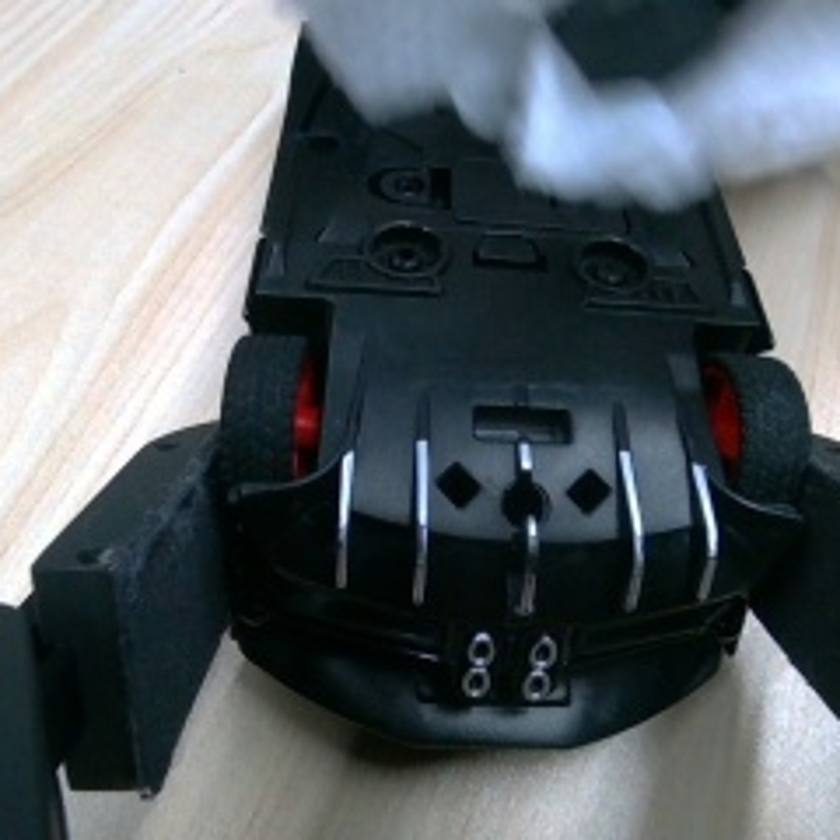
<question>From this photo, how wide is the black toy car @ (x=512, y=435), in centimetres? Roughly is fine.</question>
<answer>6 cm</answer>
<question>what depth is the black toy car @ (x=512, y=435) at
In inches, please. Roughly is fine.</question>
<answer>3 in</answer>
